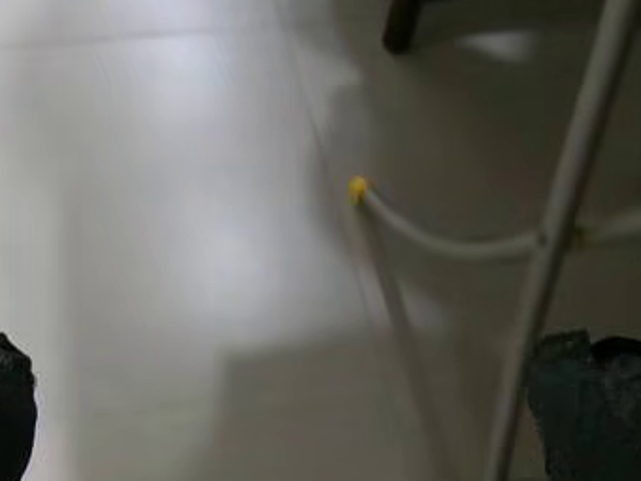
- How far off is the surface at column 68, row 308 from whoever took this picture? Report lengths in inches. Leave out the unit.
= 33.8
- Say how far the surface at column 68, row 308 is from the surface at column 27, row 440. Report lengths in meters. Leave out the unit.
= 0.804
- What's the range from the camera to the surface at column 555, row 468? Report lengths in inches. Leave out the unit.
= 3.9
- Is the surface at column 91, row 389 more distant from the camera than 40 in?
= No
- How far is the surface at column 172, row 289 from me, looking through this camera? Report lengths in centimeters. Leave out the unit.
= 88.9
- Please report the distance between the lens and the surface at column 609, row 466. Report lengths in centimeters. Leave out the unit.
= 8.7
